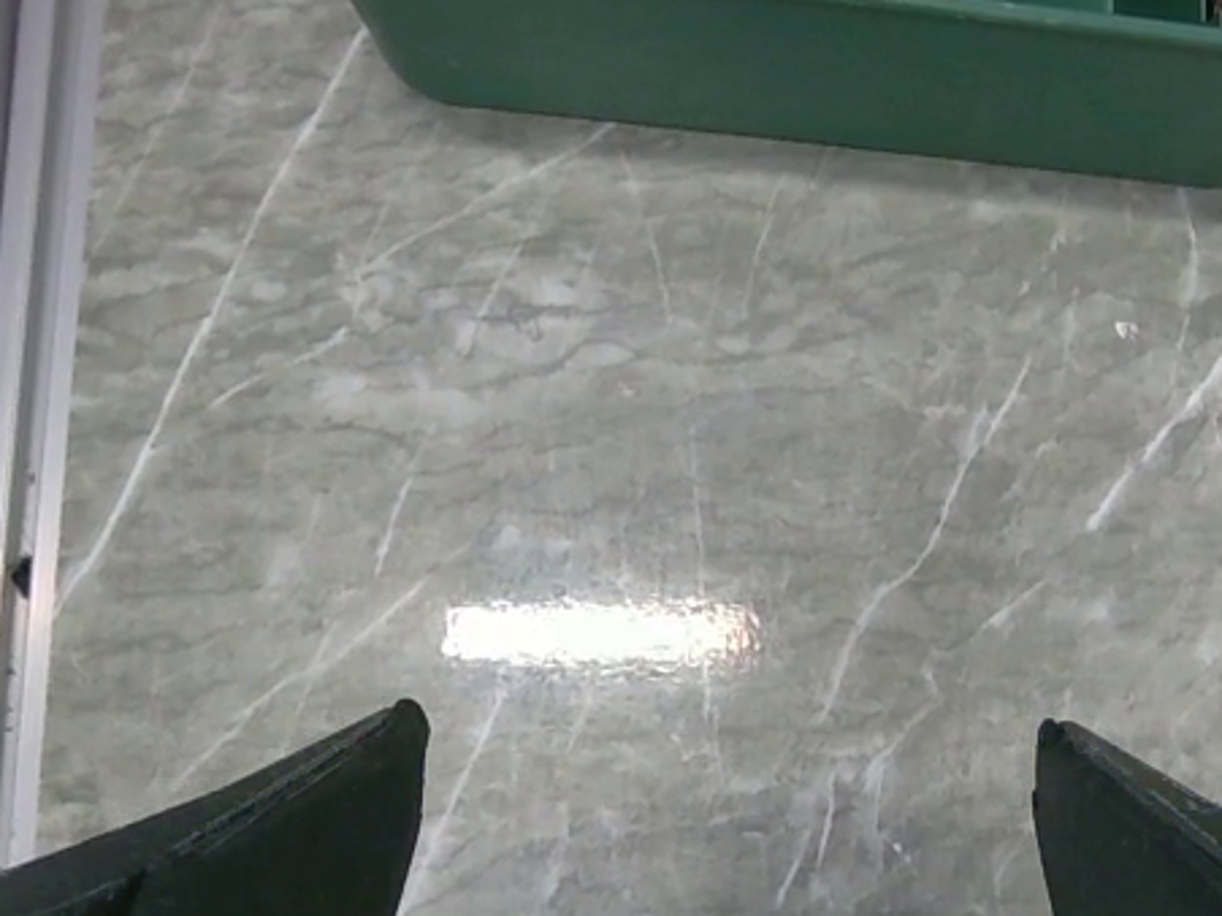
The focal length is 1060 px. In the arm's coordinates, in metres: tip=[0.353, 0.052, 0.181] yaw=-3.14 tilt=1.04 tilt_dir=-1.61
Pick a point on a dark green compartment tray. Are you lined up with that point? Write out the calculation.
Dark green compartment tray: at (1082, 66)
Where the gripper would land, going straight down: (708, 760)
Gap right in the picture: about 0.093 m
Gap up in the picture: about 0.181 m
Picture right, in the arm's axes = (cos(yaw), sin(yaw)) = (cos(-3.14), sin(-3.14)) = (-1.000, -0.002)
Picture up, in the arm's axes = (-sin(yaw), cos(yaw)) = (0.002, -1.000)
Move = gap right * picture right + gap up * picture up = 0.093 * (-1.000, -0.002) + 0.181 * (0.002, -1.000) = (-0.093, -0.181) m
Target = tip + move = (0.353, 0.052) + (-0.093, -0.181) = (0.260, -0.129) m
Length of the move = sqrt((-0.093)^2 + (-0.181)^2) = 0.203 m
Lined up (within 0.02 m)? 0.203 >= 0.02, so no
